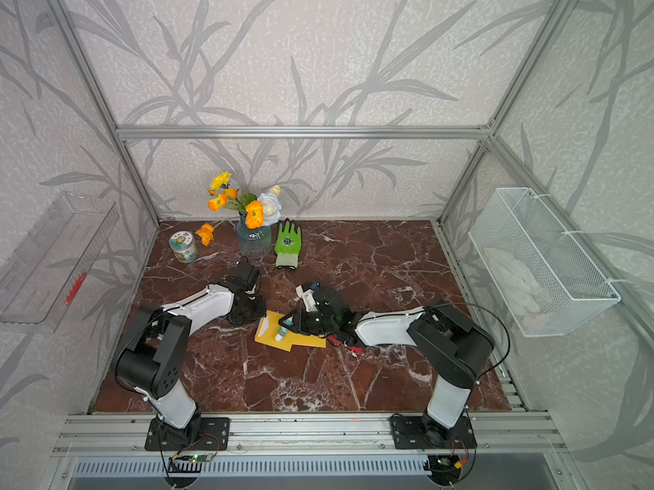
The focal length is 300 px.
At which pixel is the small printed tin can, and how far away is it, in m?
(184, 246), 1.050 m
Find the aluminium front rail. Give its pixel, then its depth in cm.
(77, 435), 76.6 cm
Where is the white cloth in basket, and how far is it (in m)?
(519, 286), 0.776 m
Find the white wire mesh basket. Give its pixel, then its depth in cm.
(542, 288), 77.7 cm
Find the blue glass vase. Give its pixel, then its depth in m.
(247, 237), 1.029 m
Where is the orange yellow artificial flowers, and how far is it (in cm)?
(264, 210), 79.7 cm
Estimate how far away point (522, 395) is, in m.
0.855
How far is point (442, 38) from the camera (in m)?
0.788
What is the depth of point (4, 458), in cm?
61.1
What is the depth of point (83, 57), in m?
0.788
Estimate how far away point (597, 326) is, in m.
0.659
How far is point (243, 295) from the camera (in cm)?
71.0
